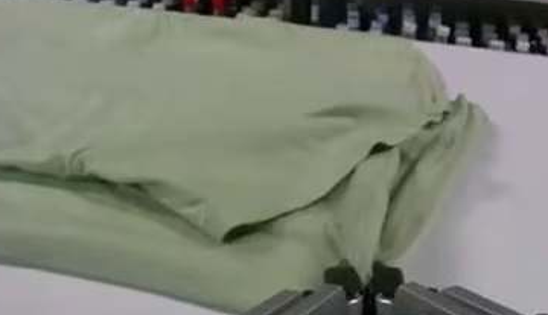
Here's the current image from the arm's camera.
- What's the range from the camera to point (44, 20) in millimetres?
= 528
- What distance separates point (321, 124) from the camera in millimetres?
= 368
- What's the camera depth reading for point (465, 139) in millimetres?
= 361
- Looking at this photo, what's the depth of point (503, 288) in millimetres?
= 252
